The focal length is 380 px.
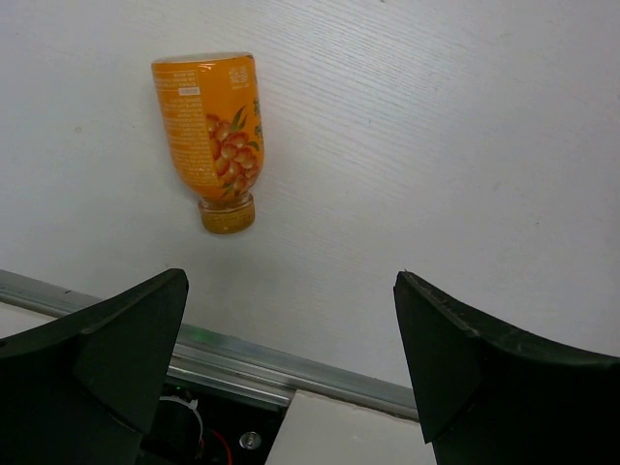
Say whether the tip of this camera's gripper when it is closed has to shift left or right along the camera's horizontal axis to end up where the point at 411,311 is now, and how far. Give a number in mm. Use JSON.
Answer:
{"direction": "right", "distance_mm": 42}

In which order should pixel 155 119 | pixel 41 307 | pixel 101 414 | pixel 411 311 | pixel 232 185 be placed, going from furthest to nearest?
pixel 41 307, pixel 155 119, pixel 232 185, pixel 411 311, pixel 101 414

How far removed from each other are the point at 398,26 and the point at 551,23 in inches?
4.66

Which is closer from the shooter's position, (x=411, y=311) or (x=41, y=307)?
(x=411, y=311)

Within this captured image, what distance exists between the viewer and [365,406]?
0.363 meters

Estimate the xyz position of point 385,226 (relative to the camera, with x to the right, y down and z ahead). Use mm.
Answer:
(69, -8, 317)

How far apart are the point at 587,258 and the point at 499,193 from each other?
0.360ft

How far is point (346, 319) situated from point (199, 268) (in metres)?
0.134

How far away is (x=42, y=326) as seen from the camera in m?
0.085

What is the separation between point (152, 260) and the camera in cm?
30.8

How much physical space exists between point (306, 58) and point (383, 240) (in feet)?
0.508

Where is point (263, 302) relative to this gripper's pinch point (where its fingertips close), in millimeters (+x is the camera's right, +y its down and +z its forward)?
(-29, 40, 176)

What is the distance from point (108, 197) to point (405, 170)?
0.235 meters

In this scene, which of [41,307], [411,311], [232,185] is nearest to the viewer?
[411,311]

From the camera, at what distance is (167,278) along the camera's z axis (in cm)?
13.2

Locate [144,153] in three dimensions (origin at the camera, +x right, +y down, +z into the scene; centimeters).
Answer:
(-12.0, -6.3, 28.7)

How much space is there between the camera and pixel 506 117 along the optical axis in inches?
11.84

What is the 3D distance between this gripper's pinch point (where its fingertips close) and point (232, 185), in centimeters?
11.7

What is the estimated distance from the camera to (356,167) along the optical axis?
30.2 cm

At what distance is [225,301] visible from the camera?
32.3cm

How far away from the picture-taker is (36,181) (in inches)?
11.27

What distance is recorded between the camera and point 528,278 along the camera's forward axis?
13.36 inches

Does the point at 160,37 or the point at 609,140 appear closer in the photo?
the point at 160,37

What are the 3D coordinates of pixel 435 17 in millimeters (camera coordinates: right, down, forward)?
(98, -161, 278)

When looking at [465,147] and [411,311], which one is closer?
[411,311]

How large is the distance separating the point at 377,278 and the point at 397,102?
14.4 centimetres

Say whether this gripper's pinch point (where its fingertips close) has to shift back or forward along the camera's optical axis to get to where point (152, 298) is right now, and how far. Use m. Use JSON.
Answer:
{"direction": "back", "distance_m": 0.031}
